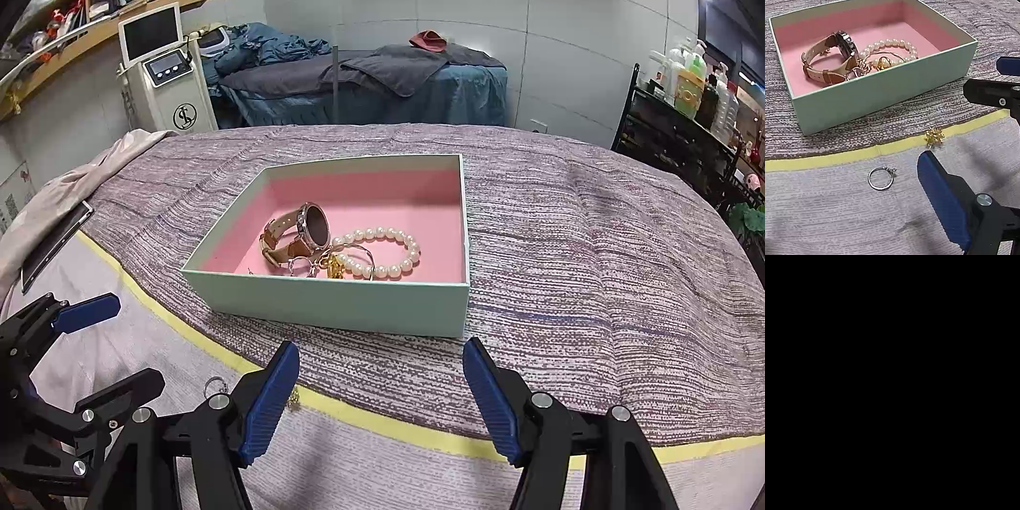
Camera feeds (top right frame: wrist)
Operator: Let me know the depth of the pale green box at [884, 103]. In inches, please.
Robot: The pale green box at [884, 103] sits about 8.2 inches away.
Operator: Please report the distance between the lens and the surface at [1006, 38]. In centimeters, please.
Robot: 33.7 centimeters, roughly.
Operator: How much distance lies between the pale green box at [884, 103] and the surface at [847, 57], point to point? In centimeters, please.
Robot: About 7.1 centimeters apart.
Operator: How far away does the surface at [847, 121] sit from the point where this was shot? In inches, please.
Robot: The camera is 7.9 inches from the surface at [847, 121].
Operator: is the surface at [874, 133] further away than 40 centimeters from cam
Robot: No.
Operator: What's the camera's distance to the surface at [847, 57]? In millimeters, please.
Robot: 232 millimeters or so.
